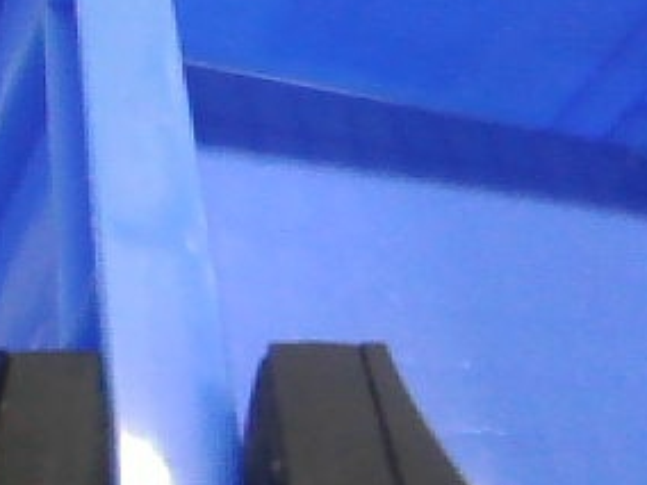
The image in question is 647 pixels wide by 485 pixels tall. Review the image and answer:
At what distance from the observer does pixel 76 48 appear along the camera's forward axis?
5.73 inches

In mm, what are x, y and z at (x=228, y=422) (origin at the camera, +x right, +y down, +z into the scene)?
(-9, 17, 112)

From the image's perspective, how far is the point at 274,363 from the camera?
0.109 meters

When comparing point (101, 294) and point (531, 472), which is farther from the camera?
point (531, 472)

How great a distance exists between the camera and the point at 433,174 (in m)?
0.422

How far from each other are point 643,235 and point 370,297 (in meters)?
0.140

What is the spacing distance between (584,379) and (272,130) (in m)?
0.135

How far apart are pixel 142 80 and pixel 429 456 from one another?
0.051 m

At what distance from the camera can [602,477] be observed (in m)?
0.378

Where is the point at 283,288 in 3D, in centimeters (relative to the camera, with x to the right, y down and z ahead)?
(-1.2, 1.4, 34.6)

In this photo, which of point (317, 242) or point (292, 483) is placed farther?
point (317, 242)

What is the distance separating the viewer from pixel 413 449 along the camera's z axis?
0.333 ft

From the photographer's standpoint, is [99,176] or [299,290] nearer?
[99,176]

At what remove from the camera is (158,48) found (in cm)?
13.4

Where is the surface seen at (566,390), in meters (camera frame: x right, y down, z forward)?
(0.079, 0.048, 0.401)

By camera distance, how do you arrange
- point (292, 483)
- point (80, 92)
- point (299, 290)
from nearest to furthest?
point (292, 483) < point (80, 92) < point (299, 290)

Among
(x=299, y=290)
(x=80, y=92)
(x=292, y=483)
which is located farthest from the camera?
(x=299, y=290)

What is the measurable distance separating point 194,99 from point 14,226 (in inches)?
8.52

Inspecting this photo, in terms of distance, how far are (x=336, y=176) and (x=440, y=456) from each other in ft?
0.986

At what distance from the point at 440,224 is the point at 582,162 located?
0.244 ft

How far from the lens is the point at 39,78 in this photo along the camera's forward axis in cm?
18.2

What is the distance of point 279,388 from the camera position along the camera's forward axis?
10.8 cm

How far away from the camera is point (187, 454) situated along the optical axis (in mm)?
114
